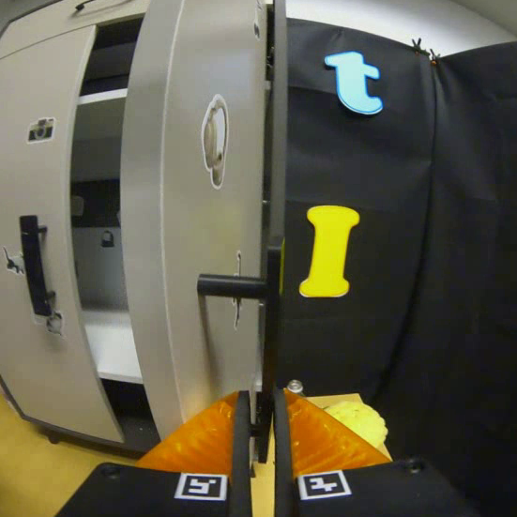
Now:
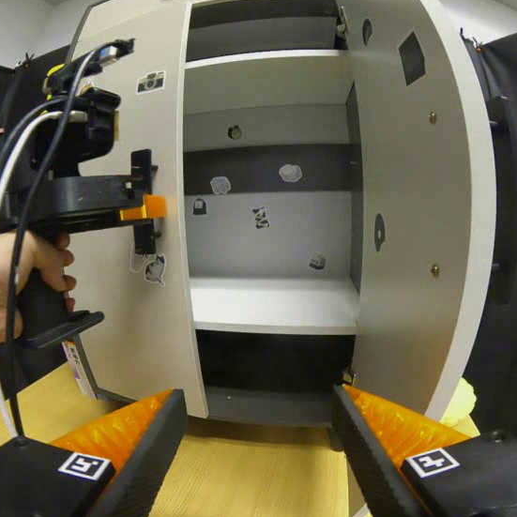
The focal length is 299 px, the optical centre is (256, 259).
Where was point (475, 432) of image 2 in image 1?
[389, 457]
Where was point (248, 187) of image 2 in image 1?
hidden
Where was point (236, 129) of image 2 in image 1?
hidden
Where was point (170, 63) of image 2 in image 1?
[53, 109]
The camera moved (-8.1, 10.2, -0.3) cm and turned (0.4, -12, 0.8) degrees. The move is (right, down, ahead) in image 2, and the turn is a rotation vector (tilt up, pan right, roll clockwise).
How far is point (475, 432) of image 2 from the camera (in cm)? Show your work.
In image 1: (389, 457)
Lens distortion: too large to triangulate
Estimated depth ≈ 42.1 cm
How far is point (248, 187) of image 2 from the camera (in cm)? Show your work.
In image 1: hidden, so can't triangulate
Estimated depth ≈ 69.4 cm
